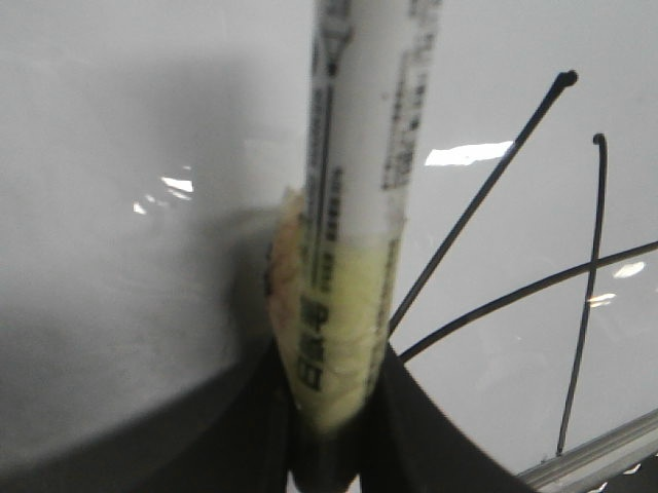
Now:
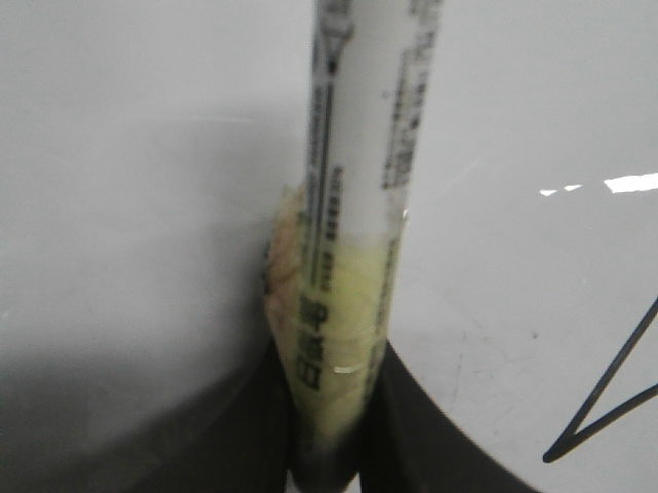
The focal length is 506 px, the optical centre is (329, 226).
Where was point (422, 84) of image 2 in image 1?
moved
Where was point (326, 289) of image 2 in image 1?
moved
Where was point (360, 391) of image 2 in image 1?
moved
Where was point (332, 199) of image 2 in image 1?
moved
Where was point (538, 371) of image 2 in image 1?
hidden
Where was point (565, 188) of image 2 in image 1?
hidden
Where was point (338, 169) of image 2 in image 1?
moved
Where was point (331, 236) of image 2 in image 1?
moved
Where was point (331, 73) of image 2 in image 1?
moved
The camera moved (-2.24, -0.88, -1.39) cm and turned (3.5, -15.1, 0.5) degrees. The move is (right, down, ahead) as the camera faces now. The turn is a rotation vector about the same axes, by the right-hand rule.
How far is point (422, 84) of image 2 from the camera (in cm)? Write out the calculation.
Match in image 1: it moved, so can't triangulate
Estimated depth ≈ 7.2 cm
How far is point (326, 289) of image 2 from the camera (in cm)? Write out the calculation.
Match in image 1: it moved, so can't triangulate
Estimated depth ≈ 8.5 cm
